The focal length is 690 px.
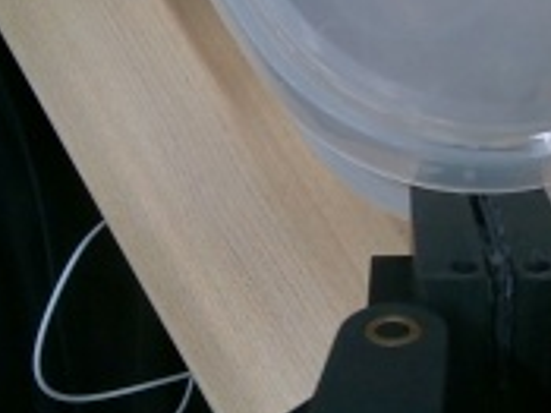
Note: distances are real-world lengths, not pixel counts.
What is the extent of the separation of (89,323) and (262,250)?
0.277 feet

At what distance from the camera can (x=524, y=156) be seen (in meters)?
0.112

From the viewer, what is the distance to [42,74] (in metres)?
0.264

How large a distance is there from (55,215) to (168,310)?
73 millimetres

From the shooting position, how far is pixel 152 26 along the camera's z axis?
25.4cm

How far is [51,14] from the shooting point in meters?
0.266

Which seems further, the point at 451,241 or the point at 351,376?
the point at 451,241

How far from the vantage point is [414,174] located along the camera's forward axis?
12.1 centimetres

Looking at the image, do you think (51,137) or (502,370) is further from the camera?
(51,137)

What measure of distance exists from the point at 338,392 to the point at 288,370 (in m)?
0.166

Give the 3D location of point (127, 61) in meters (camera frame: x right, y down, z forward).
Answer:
(-0.051, -0.052, 0.255)

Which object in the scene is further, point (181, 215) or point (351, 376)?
point (181, 215)

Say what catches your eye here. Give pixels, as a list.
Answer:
- white cord [36, 357]

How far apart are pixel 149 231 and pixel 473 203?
0.157 m

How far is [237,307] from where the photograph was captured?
0.231m

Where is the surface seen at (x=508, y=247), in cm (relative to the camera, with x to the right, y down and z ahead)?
(2.9, 0.5, 8.2)

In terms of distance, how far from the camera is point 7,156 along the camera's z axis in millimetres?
288

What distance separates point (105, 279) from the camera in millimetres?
285
